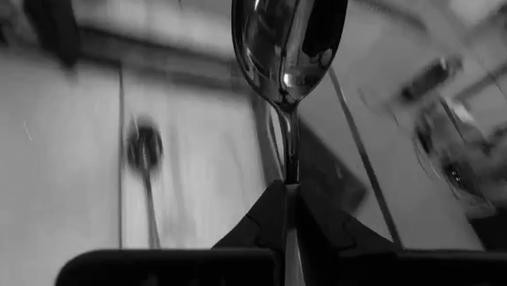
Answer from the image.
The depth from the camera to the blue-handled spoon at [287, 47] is 0.10 m.
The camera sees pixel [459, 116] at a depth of 2.58 m.
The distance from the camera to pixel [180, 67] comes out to 0.43 m.
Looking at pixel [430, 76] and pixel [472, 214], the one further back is pixel [430, 76].
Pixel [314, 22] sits 0.10 m from the camera.
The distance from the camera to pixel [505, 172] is 2.20 m.
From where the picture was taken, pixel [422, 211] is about 1.84 m away.
